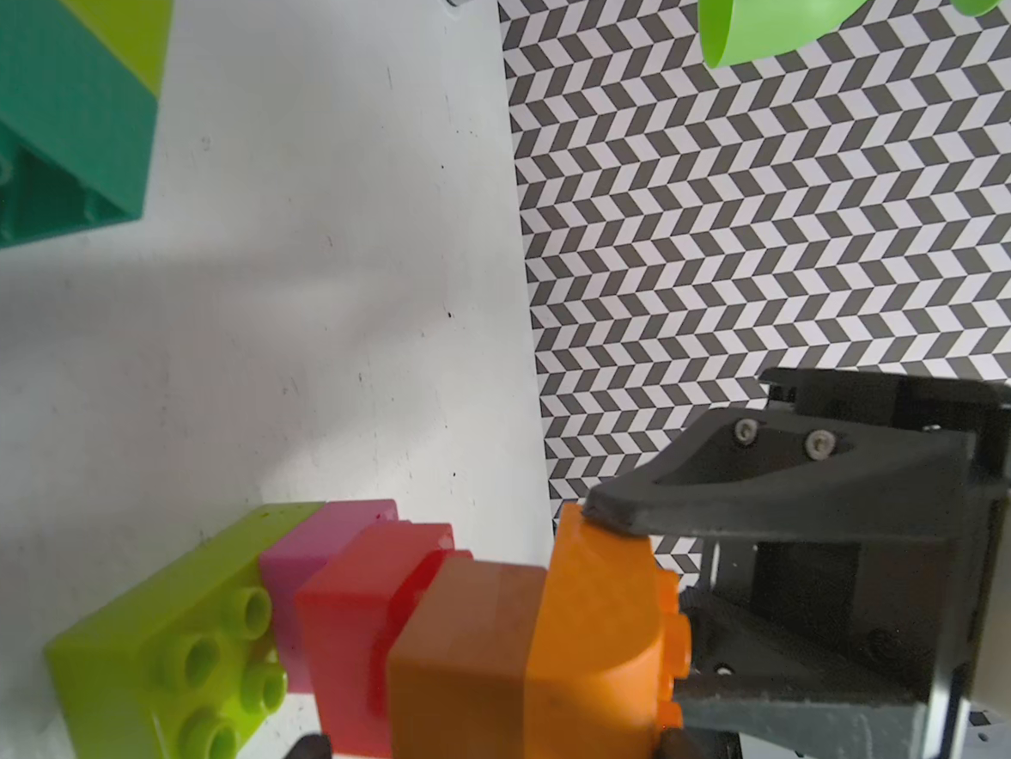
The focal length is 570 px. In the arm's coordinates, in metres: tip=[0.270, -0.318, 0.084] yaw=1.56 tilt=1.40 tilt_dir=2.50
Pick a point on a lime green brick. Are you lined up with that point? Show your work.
Lime green brick: at (169, 682)
Going straight down, the gripper lands at: (238, 740)
Error right in the image ≈ -0.018 m
Error up in the image ≈ 0.009 m
Image right, in the arm's axes = (cos(yaw), sin(yaw)) = (cos(1.56), sin(1.56)) = (0.011, 1.000)
Image up, in the arm's axes = (-sin(yaw), cos(yaw)) = (-1.000, 0.011)
Move = error right * image right + error up * image up = -0.018 * (0.011, 1.000) + 0.009 * (-1.000, 0.011) = (-0.009, -0.018) m
Target = tip + move = (0.270, -0.318) + (-0.009, -0.018) = (0.261, -0.336) m
Length of the move = sqrt((-0.009)^2 + (-0.018)^2) = 0.02012 m
Lined up (within 0.02 m)? 0.02012 >= 0.02, so no
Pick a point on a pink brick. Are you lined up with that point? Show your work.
Pink brick: at (319, 538)
Going straight down, the gripper lands at: (238, 740)
Error right in the image ≈ 0.007 m
Error up in the image ≈ 0.036 m
Image right, in the arm's axes = (cos(yaw), sin(yaw)) = (cos(1.56), sin(1.56)) = (0.011, 1.000)
Image up, in the arm's axes = (-sin(yaw), cos(yaw)) = (-1.000, 0.011)
Move = error right * image right + error up * image up = 0.007 * (0.011, 1.000) + 0.036 * (-1.000, 0.011) = (-0.036, 0.007) m
Target = tip + move = (0.270, -0.318) + (-0.036, 0.007) = (0.234, -0.311) m
Length of the move = sqrt((-0.036)^2 + 0.007^2) = 0.037 m
Lined up (within 0.02 m)? 0.037 >= 0.02, so no
